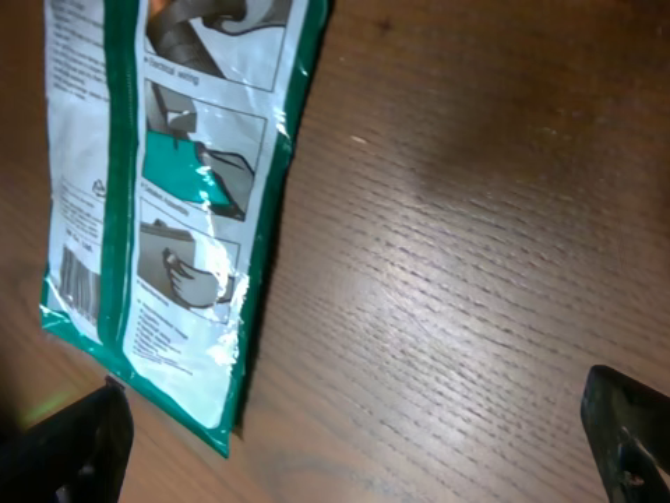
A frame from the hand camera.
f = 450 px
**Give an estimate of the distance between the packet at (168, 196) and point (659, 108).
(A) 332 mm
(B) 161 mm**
(B) 161 mm

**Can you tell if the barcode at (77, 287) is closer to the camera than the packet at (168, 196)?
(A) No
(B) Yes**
(A) No

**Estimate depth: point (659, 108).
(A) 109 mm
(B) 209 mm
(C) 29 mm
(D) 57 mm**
(A) 109 mm

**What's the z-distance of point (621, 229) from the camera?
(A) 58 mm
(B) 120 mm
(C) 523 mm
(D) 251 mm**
(B) 120 mm

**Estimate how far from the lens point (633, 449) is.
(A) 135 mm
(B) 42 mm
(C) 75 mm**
(C) 75 mm

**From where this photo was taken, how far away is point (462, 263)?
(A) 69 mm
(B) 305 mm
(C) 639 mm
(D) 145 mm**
(D) 145 mm

